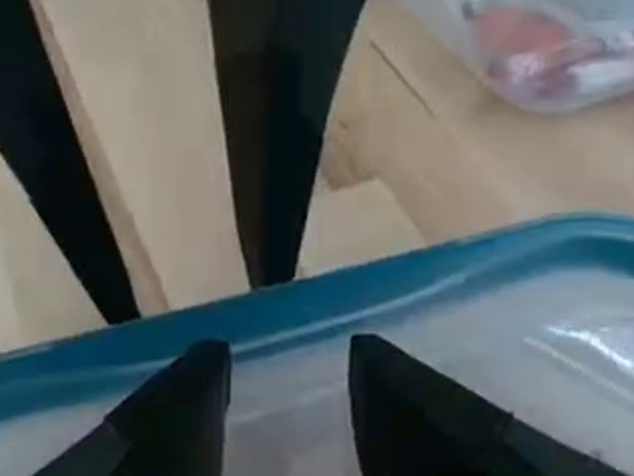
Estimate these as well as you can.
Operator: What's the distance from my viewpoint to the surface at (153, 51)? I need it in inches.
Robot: Approximately 8.8 inches.
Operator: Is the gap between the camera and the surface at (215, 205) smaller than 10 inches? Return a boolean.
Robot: true
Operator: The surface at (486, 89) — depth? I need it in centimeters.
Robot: 23.7 centimeters, roughly.
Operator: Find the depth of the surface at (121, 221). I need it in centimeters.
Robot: The camera is 17.9 centimeters from the surface at (121, 221).
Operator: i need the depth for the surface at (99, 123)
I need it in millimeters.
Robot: I'd estimate 199 millimeters.
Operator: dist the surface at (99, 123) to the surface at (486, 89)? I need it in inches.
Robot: It's about 5.2 inches.
